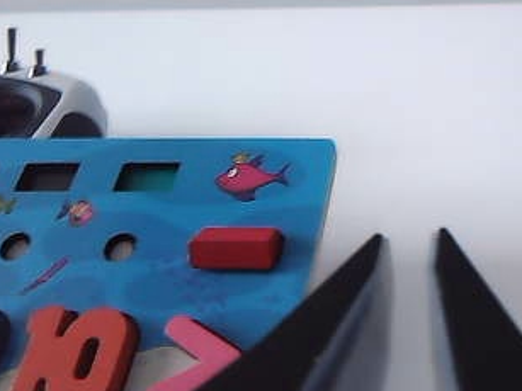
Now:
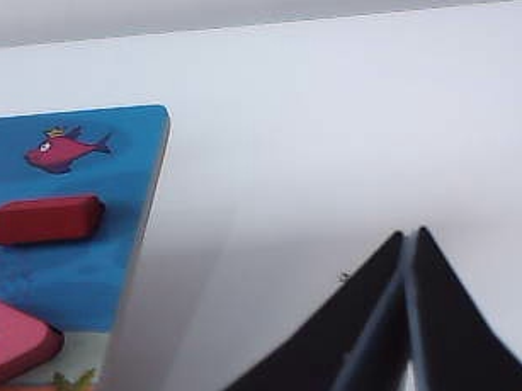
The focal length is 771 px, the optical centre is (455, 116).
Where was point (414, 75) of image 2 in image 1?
out of view
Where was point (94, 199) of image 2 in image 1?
[276, 233]
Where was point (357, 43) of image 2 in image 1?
[493, 40]
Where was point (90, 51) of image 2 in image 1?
[245, 27]
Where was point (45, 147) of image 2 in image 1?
[232, 172]
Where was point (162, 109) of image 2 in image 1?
[331, 143]
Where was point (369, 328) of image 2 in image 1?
on the gripper
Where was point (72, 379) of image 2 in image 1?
out of view
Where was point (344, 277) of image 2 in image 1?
hidden
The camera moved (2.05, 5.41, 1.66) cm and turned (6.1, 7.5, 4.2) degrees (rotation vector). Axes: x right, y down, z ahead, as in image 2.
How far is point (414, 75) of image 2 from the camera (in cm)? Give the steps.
Same point in image 1: out of view, so can't triangulate
Depth by eye ≈ 46.2 cm
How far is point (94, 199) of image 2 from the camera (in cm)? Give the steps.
Same point in image 1: (276, 233)
Lens distortion: small
Without the rotation = (276, 233) rotated by (-6.1, -7.5, -4.2) degrees = (173, 343)
Disparity in y = 343 − 199 = 144 px
Pixels from centre = 343 − 116 = 227 px
Depth = (focal length × move down − pixels from centre × move ahead) / disparity = (771 × 5.41 − 227 × 1.66) / 144 = (4171.11 − 376.82) / 144 = 3794.29 / 144 = 26.3 cm
